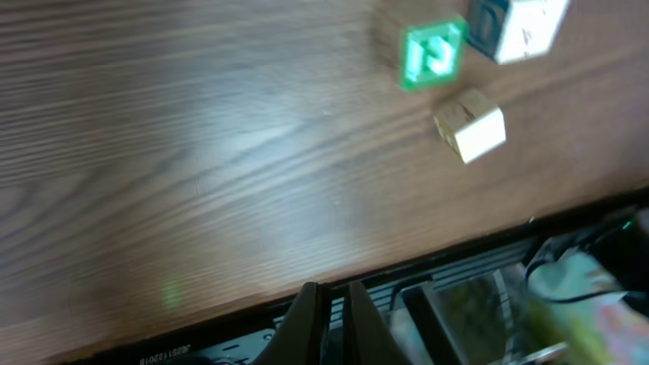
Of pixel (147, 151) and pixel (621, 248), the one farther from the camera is pixel (621, 248).
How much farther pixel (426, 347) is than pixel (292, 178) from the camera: 10.9 cm.
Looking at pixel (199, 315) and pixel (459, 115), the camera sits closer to pixel (459, 115).
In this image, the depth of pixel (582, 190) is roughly 35.6 cm.
